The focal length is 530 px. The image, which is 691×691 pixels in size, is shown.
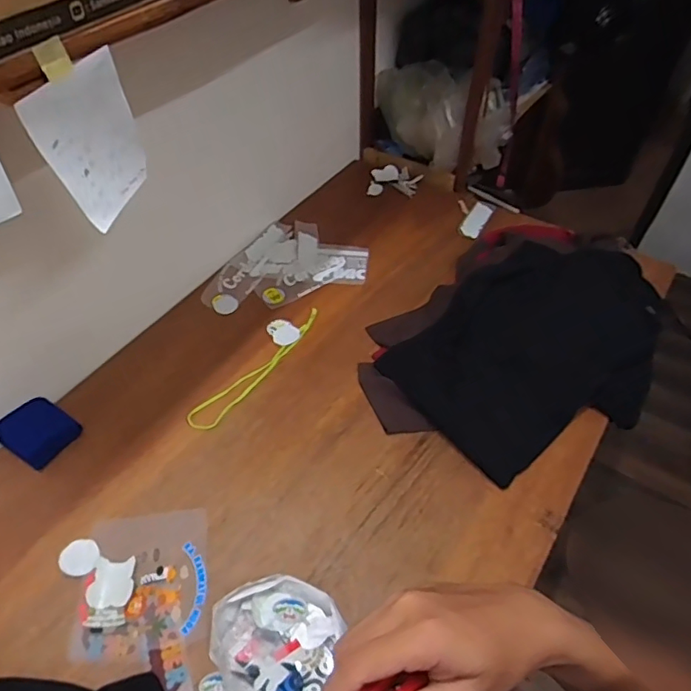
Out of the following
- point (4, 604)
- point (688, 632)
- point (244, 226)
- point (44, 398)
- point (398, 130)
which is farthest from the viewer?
point (688, 632)

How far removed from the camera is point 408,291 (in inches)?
47.09

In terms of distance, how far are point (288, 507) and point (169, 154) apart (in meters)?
0.81

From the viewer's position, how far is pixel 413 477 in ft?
3.04

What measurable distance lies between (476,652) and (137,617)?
66.2 cm

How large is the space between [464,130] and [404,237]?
1.112ft

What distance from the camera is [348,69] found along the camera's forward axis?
1445mm

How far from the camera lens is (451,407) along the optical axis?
1012 millimetres

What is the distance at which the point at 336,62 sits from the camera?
4.679ft

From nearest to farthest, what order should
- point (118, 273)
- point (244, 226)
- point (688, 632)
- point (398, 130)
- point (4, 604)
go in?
1. point (4, 604)
2. point (118, 273)
3. point (244, 226)
4. point (398, 130)
5. point (688, 632)

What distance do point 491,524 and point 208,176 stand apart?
3.180 ft

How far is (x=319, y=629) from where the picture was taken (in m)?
0.73

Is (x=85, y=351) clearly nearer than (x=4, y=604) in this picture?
No

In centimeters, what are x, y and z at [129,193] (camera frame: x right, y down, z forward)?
(-25.1, -17.4, 61.3)

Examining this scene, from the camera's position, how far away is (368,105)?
61.52 inches

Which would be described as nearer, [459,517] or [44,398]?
[459,517]

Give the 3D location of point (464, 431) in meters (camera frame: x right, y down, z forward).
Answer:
(0.219, 0.161, 0.986)

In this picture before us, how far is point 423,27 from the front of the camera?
1.39 metres

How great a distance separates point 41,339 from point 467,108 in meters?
1.12

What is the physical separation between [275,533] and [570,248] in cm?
87.5

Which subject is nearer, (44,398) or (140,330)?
(44,398)

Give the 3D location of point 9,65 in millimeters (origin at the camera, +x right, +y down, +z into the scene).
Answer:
(-291, -241, 460)

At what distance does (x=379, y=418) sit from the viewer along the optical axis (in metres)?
1.01
